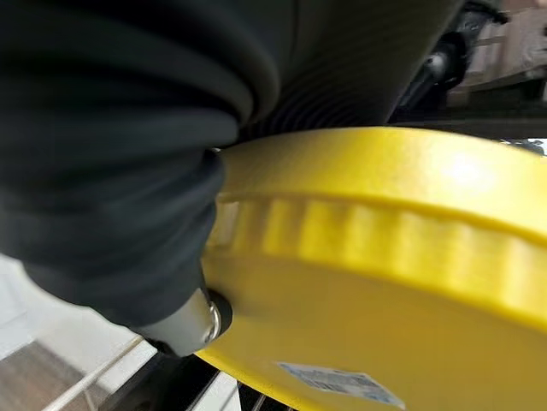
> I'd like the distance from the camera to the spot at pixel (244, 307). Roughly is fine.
About 5 inches
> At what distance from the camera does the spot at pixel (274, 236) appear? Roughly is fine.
About 3 inches
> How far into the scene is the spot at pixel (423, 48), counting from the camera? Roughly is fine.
About 3 inches
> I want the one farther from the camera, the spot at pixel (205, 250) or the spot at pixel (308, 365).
The spot at pixel (308, 365)
